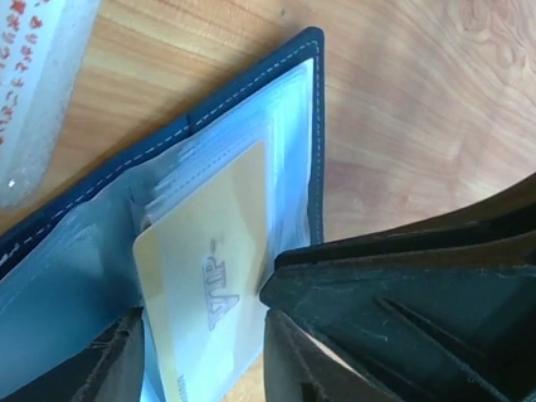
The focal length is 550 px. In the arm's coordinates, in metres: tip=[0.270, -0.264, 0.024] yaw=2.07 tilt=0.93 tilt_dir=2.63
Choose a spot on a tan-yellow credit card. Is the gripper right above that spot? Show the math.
Tan-yellow credit card: pixel (201, 257)
Spot straight below the gripper: (184, 312)
Gap right in the picture ~ 0.007 m
Gap up in the picture ~ 0.015 m
Picture right, in the arm's axes = (cos(yaw), sin(yaw)) = (cos(2.07), sin(2.07)) = (-0.479, 0.878)
Picture up, in the arm's axes = (-sin(yaw), cos(yaw)) = (-0.878, -0.479)
Move = gap right * picture right + gap up * picture up = 0.007 * (-0.479, 0.878) + 0.015 * (-0.878, -0.479) = (-0.017, -0.001) m
Target = tip + move = (0.270, -0.264) + (-0.017, -0.001) = (0.253, -0.265) m
Distance to move = sqrt((-0.017)**2 + (-0.001)**2) = 0.017 m
Lined up (within 0.02 m)? 0.017 < 0.02, so yes
